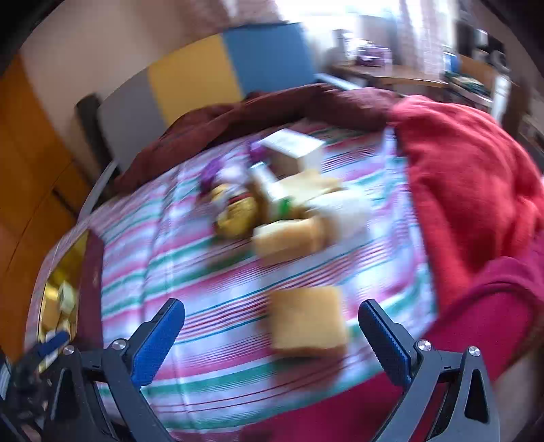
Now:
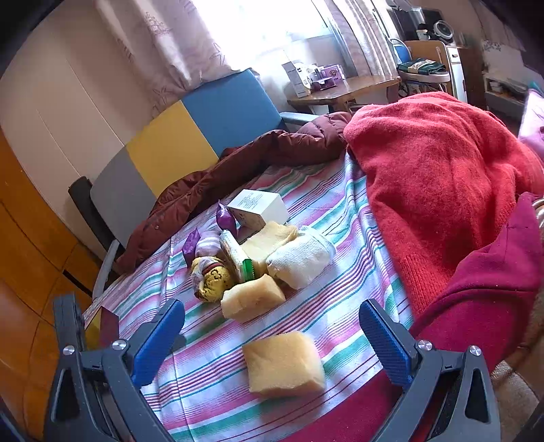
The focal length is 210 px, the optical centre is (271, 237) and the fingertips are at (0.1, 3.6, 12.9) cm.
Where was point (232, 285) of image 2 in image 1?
[262, 221]
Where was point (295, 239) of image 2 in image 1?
[337, 192]
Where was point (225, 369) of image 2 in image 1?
[233, 317]
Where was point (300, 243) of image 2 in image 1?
[343, 198]
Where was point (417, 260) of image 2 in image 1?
[447, 249]
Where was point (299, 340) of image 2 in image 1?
[326, 299]
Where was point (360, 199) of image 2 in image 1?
[399, 176]
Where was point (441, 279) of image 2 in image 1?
[465, 273]
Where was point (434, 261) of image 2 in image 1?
[461, 255]
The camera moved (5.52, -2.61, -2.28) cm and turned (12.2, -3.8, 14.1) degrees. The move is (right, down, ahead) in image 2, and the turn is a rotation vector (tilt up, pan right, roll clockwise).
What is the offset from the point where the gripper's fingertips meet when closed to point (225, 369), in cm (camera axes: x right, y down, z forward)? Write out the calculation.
Same point in image 1: (233, 317)
Lens distortion: too large to triangulate
Depth ≈ 20.9 cm
Right of the camera ≈ -5.5 cm
Down from the camera ≈ 15.7 cm
Offset = (right, down, depth) − fingertips = (-5.5, 15.7, 20.9) − (0.1, 3.6, 12.9) = (-5.6, 12.1, 8.0) cm
Between the fingers? no
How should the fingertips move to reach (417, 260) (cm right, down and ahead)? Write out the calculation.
Same point in image 1: (447, 249)
Lens distortion: too large to triangulate
Depth ≈ 17.7 cm
Right of the camera ≈ 15.1 cm
Down from the camera ≈ 2.3 cm
Offset = (right, down, depth) − fingertips = (15.1, 2.3, 17.7) − (0.1, 3.6, 12.9) = (15.0, -1.3, 4.8) cm
Between the fingers? no
